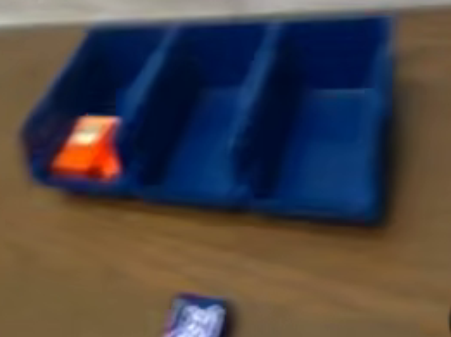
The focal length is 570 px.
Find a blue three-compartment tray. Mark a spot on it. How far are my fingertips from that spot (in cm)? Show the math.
Where the fingertips would meet: at (197, 274), depth: about 9.9 cm
Blue three-compartment tray: at (251, 101), depth: about 43.2 cm
Ahead = object depth - fingertip depth = 43.2 - 9.9 = 33.3 cm
Right of the fingertips: about 4.2 cm
Down from the fingertips: about -3.0 cm
Total distance = sqrt(ahead^2 + right^2 + down^2) = sqrt(33.3^2 + 4.2^2 + (-3.0)^2) = 33.7 cm
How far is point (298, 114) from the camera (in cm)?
50.9
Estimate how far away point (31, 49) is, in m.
0.767
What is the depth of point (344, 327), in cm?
36.7
